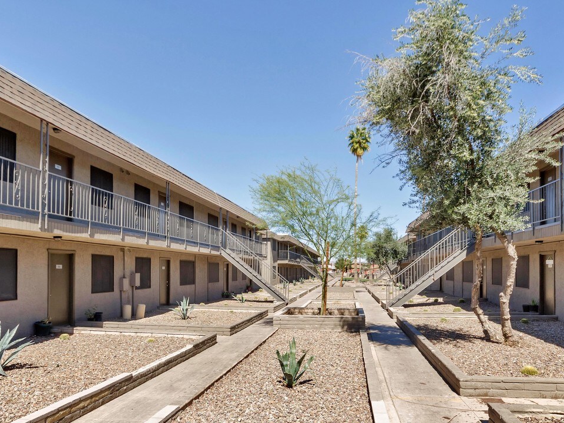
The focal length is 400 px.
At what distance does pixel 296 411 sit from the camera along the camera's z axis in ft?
19.7

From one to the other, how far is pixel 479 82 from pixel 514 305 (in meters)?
12.3

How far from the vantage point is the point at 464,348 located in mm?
9399

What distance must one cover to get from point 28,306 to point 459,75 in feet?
40.6

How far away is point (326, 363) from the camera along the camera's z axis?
8902 mm

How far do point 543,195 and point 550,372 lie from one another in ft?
28.0

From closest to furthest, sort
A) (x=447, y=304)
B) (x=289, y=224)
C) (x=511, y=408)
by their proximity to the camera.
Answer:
1. (x=511, y=408)
2. (x=289, y=224)
3. (x=447, y=304)

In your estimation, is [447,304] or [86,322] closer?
[86,322]

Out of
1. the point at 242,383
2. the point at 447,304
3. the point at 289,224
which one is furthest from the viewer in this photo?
the point at 447,304

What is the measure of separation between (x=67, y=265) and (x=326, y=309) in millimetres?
9493

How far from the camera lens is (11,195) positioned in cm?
977

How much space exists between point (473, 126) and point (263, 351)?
7.34m

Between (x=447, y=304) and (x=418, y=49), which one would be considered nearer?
(x=418, y=49)

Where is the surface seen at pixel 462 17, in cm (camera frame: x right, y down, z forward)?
(394, -424, 884)

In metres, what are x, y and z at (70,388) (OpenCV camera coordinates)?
(-3.45, 2.88, 6.53)

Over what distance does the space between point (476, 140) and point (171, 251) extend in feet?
42.5

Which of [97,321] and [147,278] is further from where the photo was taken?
[147,278]

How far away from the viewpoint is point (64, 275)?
12.6m

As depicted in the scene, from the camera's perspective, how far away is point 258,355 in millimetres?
9783

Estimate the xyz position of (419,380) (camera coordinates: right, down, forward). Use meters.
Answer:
(2.63, 3.24, 7.73)

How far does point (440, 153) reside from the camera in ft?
30.6

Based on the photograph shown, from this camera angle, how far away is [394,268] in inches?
1814

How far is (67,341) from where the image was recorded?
34.0 ft
